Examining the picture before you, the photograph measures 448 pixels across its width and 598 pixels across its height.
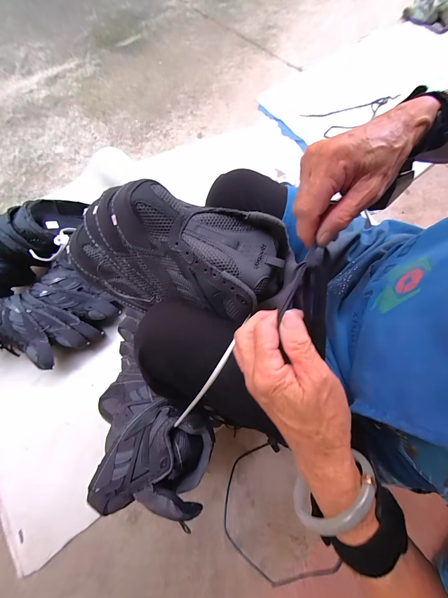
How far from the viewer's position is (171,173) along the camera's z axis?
1061 millimetres

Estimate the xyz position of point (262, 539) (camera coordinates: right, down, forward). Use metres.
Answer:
(0.092, 0.579, 0.564)

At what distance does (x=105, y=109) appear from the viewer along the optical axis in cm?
114.0

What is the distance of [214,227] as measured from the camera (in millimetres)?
267

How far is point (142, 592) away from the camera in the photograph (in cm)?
53.5

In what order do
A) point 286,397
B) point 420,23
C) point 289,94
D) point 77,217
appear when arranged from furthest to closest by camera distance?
1. point 420,23
2. point 289,94
3. point 77,217
4. point 286,397

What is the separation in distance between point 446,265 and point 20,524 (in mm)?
964

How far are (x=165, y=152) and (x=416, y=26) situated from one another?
66.66 inches

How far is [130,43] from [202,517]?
2.301m

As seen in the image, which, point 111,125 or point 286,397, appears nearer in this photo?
point 286,397

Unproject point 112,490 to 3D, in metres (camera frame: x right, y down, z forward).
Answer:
(-0.175, 0.301, 0.367)

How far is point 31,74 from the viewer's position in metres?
1.296

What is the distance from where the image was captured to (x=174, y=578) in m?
0.540

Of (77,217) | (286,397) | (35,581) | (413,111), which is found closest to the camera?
(286,397)

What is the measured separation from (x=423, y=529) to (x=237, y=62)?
205.8 centimetres

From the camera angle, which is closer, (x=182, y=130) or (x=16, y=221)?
(x=16, y=221)

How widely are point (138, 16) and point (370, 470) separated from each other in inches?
95.29

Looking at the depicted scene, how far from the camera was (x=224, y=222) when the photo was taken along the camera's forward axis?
0.271 meters

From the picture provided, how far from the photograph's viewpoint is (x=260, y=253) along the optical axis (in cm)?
27.0

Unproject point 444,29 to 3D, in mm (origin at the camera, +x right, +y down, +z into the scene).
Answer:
(1275, -1560, 1357)

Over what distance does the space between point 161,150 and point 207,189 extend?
9.91 inches

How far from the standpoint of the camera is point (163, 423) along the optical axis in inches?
13.89

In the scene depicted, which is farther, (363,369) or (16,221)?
(16,221)
